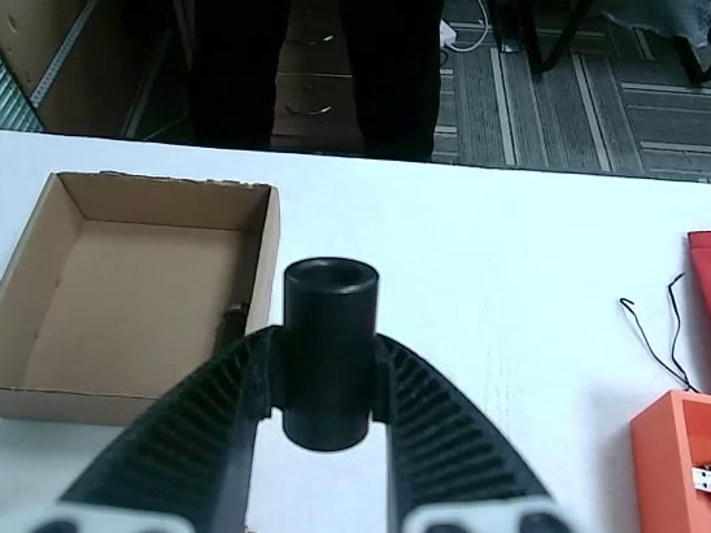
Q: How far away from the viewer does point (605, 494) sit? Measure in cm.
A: Point (605, 494) sits about 33.1 centimeters away.
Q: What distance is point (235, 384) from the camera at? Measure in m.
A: That's 0.119 meters.
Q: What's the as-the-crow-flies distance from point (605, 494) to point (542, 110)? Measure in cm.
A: I'd say 123.9 centimeters.
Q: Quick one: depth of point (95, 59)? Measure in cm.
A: That's 133.0 centimeters.
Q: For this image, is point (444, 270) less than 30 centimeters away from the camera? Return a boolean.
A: false
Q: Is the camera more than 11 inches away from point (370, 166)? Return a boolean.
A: true
